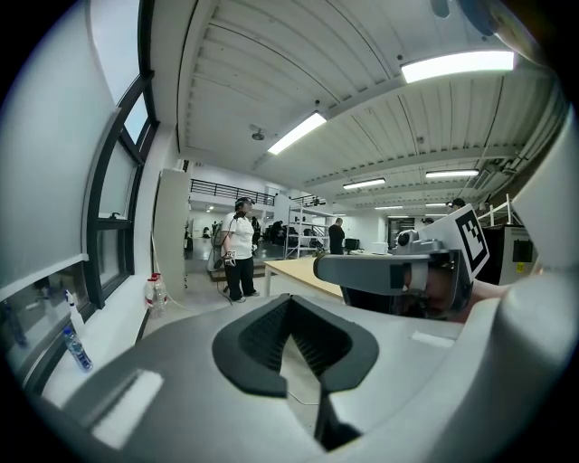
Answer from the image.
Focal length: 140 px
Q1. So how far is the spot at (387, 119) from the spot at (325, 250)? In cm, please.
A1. 397.4 cm

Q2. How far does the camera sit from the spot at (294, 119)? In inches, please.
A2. 73.9 in

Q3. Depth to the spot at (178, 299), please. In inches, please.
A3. 60.8 in

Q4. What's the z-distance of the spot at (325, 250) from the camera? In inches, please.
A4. 182.4 in

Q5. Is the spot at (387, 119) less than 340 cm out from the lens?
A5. Yes

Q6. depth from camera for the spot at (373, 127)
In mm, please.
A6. 1766 mm

